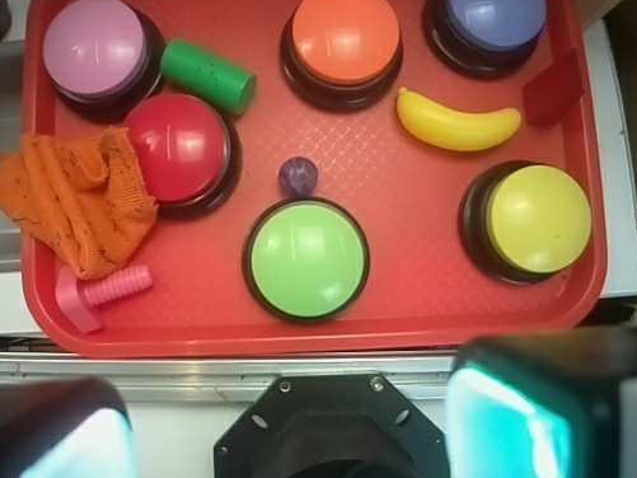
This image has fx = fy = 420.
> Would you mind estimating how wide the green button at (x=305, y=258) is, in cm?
8.1
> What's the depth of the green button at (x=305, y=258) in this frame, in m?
0.266
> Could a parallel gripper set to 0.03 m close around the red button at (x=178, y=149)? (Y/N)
N
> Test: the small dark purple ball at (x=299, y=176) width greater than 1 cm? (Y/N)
Y
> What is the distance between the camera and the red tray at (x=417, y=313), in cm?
29.6
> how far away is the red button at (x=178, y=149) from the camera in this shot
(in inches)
10.4
